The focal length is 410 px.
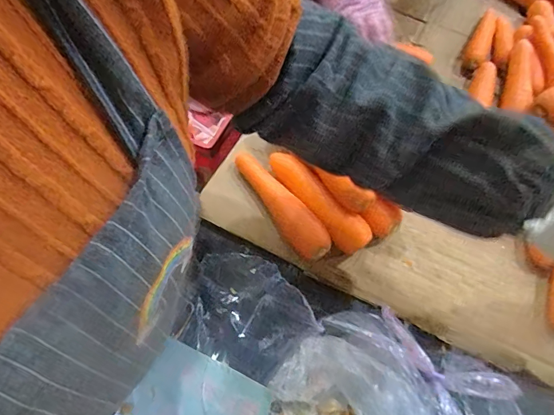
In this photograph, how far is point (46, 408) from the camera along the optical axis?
0.188 metres

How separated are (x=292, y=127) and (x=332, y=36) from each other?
0.070m

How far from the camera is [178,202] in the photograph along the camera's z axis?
0.229m

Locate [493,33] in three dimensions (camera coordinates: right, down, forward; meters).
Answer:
(0.349, -0.281, 0.661)

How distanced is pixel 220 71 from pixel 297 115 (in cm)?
6.5

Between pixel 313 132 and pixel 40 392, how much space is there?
0.228m

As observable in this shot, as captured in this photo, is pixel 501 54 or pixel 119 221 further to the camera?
pixel 501 54

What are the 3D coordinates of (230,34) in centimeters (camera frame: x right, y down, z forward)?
(-2.8, -10.6, 25.3)

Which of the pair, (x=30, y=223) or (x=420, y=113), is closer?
(x=30, y=223)

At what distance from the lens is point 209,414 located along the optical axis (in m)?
0.373

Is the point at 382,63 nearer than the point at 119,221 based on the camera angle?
No

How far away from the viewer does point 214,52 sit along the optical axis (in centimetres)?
25.8

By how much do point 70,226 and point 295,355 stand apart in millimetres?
250

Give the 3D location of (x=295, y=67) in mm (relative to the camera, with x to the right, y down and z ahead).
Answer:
(13, -98, 287)

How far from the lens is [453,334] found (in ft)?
1.419

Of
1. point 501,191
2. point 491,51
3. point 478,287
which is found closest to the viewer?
point 501,191

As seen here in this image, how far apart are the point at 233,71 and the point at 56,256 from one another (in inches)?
6.30

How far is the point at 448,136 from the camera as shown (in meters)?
0.283

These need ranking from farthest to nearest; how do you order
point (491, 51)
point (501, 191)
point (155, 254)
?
point (491, 51)
point (501, 191)
point (155, 254)

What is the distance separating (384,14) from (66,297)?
0.553 metres

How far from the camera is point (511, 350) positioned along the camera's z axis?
1.394 feet

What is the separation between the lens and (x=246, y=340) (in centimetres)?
42.6

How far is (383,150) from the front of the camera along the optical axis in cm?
29.8
